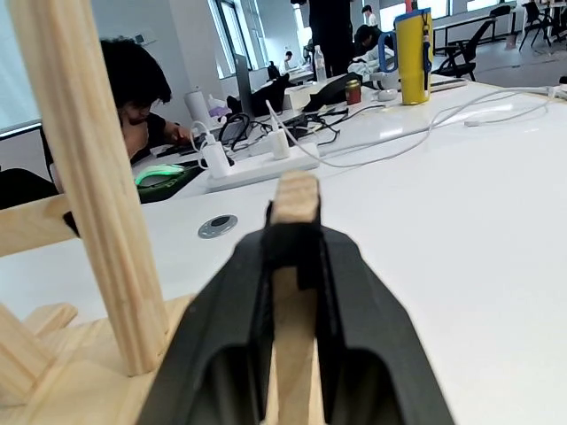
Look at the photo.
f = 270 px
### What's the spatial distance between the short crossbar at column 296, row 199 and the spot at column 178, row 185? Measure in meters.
The spot at column 178, row 185 lies at a distance from the short crossbar at column 296, row 199 of about 0.553 meters.

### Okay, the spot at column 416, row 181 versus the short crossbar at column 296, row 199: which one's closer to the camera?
Depth-wise, of the spot at column 416, row 181 and the short crossbar at column 296, row 199, the nearer is the short crossbar at column 296, row 199.

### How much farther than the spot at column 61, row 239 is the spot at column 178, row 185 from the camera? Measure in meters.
From the camera, the spot at column 178, row 185 is more distant than the spot at column 61, row 239 by 0.410 meters.

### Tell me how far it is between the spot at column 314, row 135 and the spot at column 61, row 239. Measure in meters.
The distance separating the spot at column 314, row 135 and the spot at column 61, row 239 is roughly 0.603 meters.

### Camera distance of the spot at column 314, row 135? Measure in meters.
The distance from the camera to the spot at column 314, row 135 is 0.680 meters.

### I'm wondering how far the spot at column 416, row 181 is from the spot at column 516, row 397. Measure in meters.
From the spot at column 516, row 397 to the spot at column 416, row 181 it is 0.261 meters.

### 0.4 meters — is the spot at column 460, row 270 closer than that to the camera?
yep

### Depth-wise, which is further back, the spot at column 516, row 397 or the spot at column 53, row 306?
Between the spot at column 516, row 397 and the spot at column 53, row 306, the greater distance from the camera belongs to the spot at column 53, row 306.

